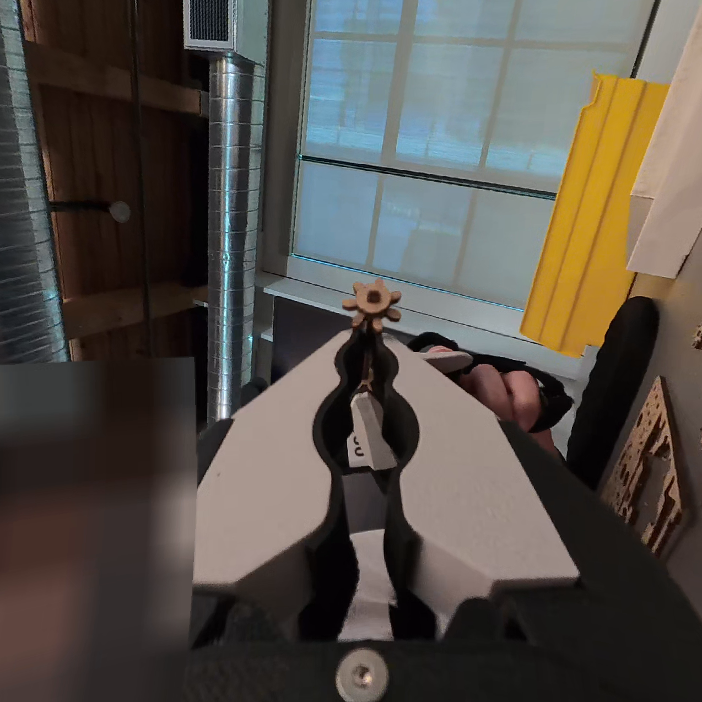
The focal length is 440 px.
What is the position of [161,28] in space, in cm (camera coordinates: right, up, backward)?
(-114.0, 194.8, -283.2)

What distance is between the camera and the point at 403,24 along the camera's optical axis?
2.810 meters

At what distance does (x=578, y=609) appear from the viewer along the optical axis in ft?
0.189

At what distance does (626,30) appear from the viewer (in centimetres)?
231.3

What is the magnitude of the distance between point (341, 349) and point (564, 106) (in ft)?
9.958

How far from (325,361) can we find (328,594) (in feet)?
0.594

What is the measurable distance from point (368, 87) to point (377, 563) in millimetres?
3243

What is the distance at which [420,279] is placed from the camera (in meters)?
3.194

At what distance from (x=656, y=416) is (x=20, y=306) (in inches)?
86.80

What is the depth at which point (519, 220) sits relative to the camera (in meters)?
2.786

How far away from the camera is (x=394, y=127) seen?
117.96 inches

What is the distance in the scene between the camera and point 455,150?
2.855 m

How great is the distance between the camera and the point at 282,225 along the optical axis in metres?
3.458

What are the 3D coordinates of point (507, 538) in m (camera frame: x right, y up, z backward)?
(0.025, -0.030, -0.067)

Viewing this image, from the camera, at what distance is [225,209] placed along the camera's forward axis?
280.2 cm

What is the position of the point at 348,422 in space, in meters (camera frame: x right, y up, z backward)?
(0.000, -0.018, -0.112)

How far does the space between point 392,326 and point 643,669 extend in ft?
9.939

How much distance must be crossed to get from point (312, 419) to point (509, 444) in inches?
1.61
